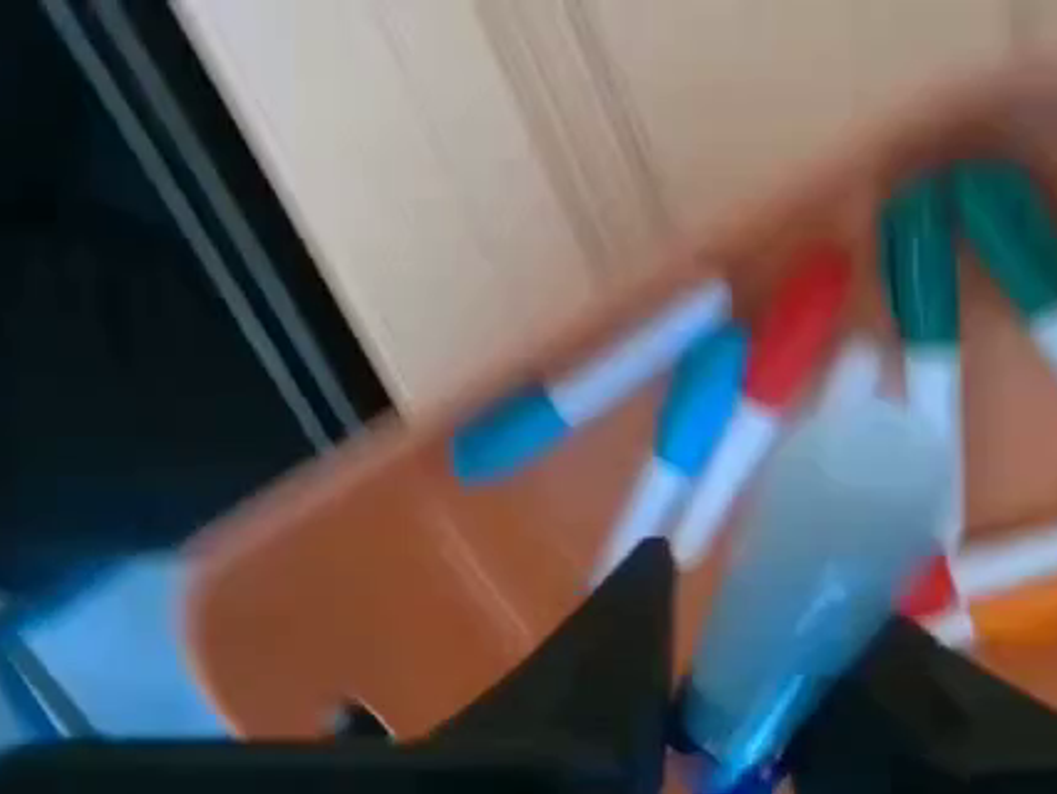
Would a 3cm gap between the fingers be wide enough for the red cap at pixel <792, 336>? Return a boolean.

true

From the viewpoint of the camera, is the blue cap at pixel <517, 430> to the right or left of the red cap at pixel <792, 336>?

left

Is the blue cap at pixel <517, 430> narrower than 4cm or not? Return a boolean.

true

